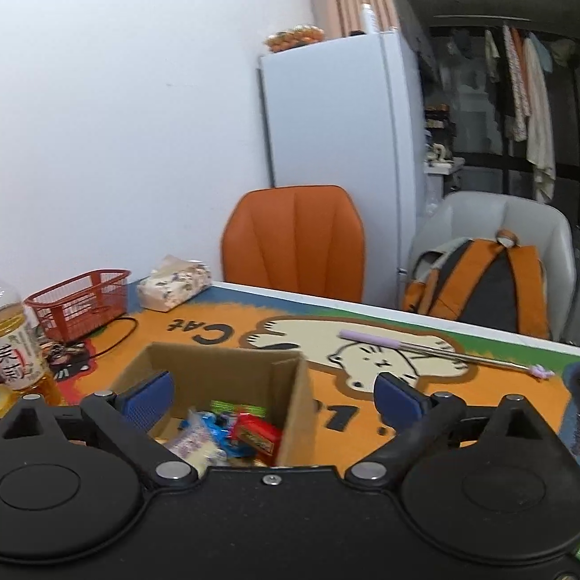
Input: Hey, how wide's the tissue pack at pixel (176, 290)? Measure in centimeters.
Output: 8.8 cm
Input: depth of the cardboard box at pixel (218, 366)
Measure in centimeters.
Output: 29.2 cm
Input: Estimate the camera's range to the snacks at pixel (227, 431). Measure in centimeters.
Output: 28.0 cm
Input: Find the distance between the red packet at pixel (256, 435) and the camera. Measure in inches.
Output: 10.1 in
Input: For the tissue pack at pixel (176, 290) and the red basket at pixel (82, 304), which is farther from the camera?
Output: the tissue pack
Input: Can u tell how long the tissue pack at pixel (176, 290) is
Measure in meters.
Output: 0.152 m
